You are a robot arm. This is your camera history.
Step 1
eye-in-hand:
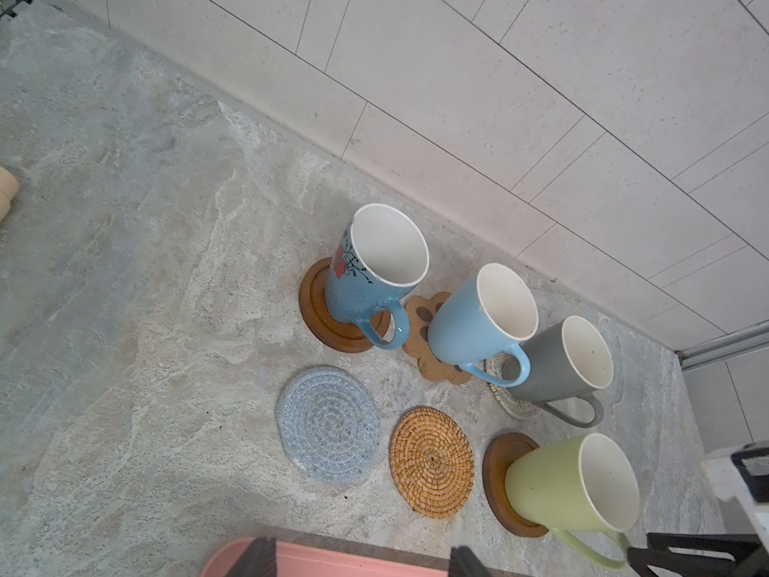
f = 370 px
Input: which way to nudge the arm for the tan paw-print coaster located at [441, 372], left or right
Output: For the tan paw-print coaster located at [441, 372], it's right.
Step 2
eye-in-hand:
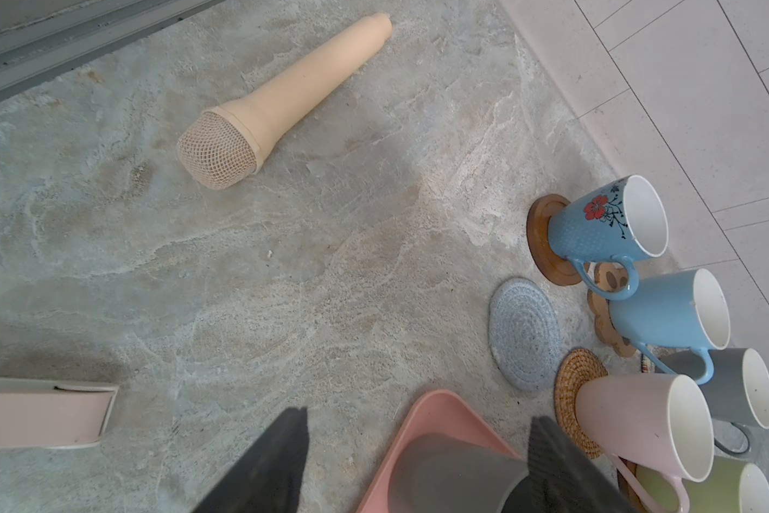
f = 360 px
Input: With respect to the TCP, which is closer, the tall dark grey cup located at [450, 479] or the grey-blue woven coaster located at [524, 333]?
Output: The tall dark grey cup sits closer.
